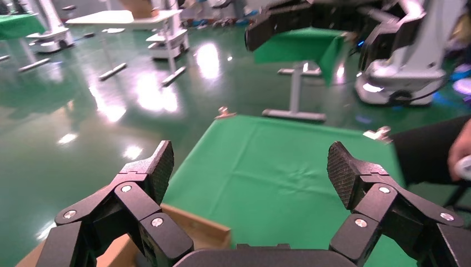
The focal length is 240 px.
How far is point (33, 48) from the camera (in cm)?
375.9
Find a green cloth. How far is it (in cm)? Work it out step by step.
Position in the image: (18, 25)
Endpoints: (21, 15), (22, 36)
Size in the image = sqrt((22 - 21)^2 + (36 - 15)^2) = 21 px
Actual size: about 27.8 cm
Depth = focal length * actual size / size in the image = 240 * 27.8 / 21 = 317.7 cm
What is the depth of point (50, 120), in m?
2.088
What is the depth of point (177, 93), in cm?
233.8
